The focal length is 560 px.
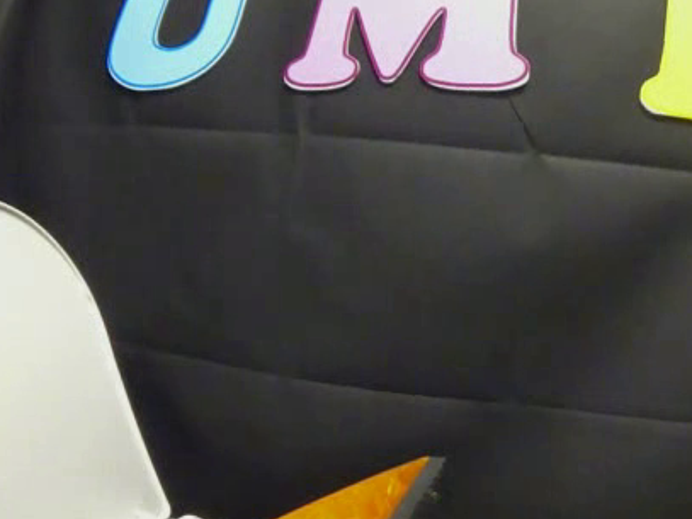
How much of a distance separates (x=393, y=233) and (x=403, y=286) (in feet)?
0.27

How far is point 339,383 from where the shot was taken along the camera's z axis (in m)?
0.79

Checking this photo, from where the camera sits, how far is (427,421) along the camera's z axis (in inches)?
29.40

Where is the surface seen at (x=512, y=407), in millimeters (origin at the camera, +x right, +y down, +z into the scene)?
(212, 231, 707)

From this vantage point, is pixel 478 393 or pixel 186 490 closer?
pixel 478 393

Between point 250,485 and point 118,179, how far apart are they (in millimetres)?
616

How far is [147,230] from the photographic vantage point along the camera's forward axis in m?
0.92

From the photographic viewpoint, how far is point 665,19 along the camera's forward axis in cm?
64.8

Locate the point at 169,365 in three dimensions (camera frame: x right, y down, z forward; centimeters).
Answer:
(-31.2, 19.3, 89.6)

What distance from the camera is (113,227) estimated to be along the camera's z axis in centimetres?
95.0

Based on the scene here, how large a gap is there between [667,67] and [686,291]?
1.227 feet

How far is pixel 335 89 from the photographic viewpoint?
81.0cm

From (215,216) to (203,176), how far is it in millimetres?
79

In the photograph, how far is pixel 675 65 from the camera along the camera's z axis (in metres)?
0.64

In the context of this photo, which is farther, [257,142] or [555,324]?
[257,142]

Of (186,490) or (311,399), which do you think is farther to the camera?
(186,490)

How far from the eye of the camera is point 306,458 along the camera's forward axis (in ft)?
2.66
